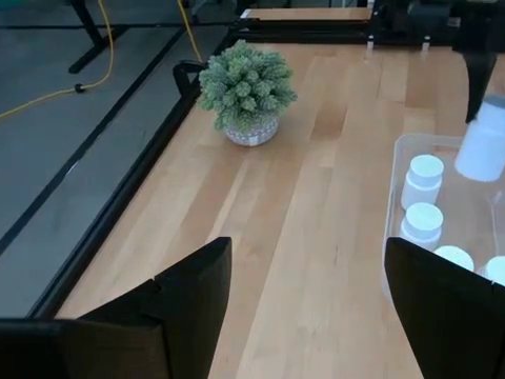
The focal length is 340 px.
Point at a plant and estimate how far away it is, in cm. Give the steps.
Location: (248, 94)
Opposite edges: (205, 108), (285, 62)
Size in the image = √((285 - 205)² + (108 - 62)²) = 92 px
True size ≈ 13.9 cm
Distance from the camera = focal length × true size / size in the image = 340 × 13.9 / 92 = 51.4 cm
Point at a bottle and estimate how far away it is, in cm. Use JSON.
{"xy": [426, 164], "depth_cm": 40.2}
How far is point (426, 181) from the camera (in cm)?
39.8
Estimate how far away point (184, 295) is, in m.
0.068
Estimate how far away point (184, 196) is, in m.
0.525
